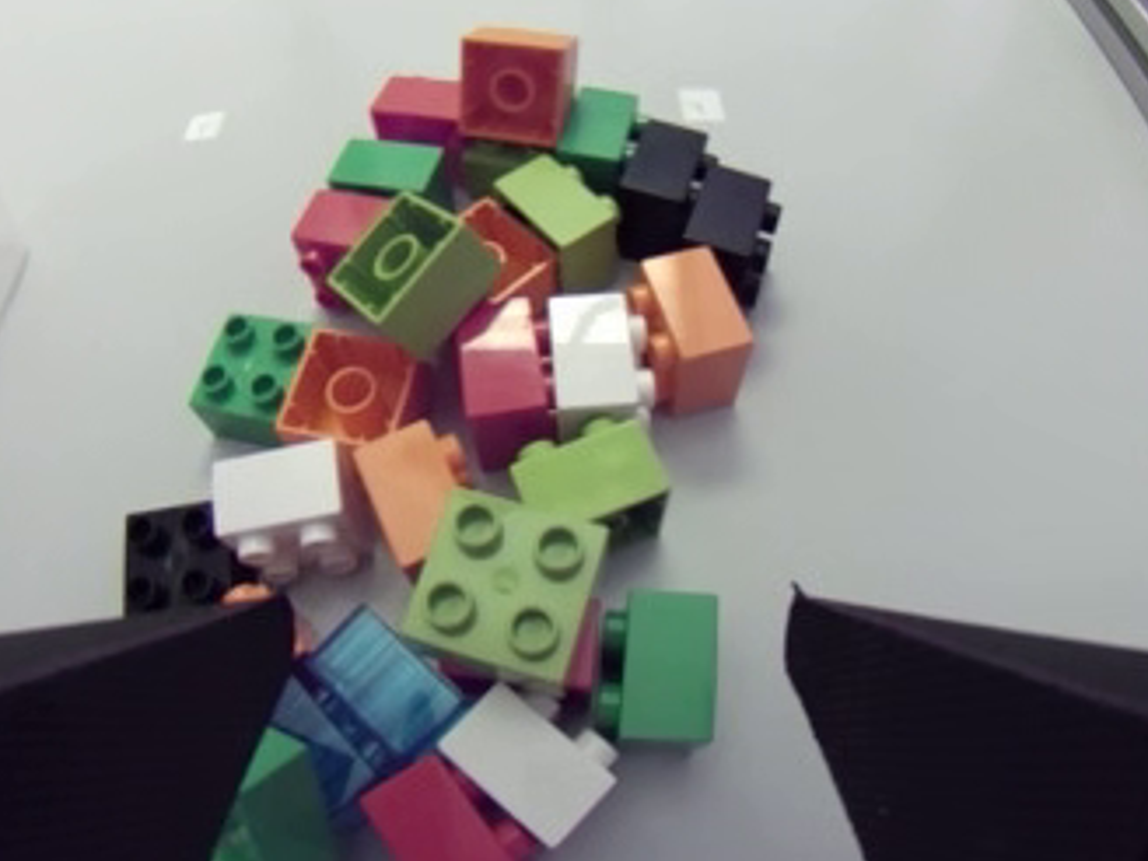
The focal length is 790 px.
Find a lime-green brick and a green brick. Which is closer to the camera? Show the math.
Lime-green brick: pixel (418, 271), depth ≈ 18.0 cm
Green brick: pixel (495, 607), depth ≈ 14.2 cm
Compare the depths: 14.2 < 18.0
Closer to the camera: green brick
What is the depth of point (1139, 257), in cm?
23.6
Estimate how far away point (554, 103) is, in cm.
21.9
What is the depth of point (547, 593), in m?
0.143
